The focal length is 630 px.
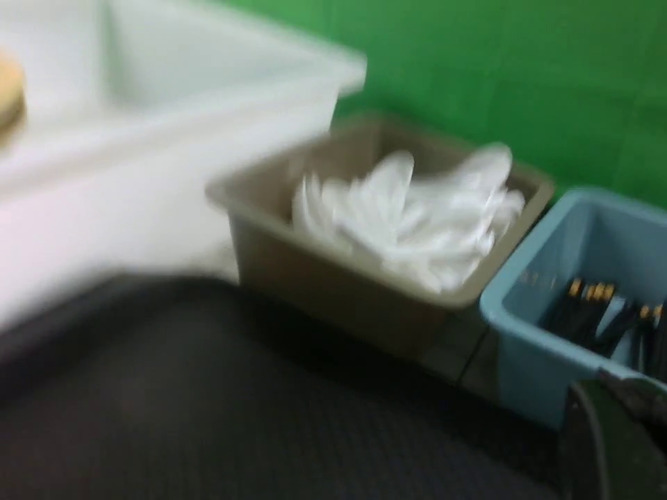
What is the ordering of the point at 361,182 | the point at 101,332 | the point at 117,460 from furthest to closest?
the point at 361,182 > the point at 101,332 > the point at 117,460

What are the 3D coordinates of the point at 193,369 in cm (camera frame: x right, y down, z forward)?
(-10.1, 8.7, 46.7)

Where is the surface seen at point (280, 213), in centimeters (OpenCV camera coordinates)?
(-4.9, -3.4, 59.0)

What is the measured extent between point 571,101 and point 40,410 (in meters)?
0.520

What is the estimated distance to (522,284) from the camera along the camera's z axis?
498mm

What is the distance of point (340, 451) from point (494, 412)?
120 mm

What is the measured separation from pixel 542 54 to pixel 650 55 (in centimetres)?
9.7

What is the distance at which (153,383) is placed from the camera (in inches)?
17.74

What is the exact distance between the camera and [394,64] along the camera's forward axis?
2.242 ft

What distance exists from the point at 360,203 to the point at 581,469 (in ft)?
1.653

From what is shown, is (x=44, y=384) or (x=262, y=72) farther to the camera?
(x=262, y=72)

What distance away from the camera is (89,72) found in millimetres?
843

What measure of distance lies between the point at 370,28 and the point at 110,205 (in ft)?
1.145

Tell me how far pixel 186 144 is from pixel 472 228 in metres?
0.267

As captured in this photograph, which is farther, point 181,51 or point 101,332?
point 181,51

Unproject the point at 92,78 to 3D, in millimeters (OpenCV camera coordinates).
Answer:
(-309, -222, 847)

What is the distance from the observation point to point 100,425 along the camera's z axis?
41.1cm

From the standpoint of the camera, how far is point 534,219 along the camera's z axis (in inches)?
22.52

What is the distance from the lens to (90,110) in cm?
86.4

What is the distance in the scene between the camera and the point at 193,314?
526 mm

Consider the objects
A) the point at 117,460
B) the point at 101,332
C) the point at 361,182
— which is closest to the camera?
the point at 117,460

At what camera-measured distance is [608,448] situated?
0.282 feet

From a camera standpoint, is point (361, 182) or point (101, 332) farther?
point (361, 182)
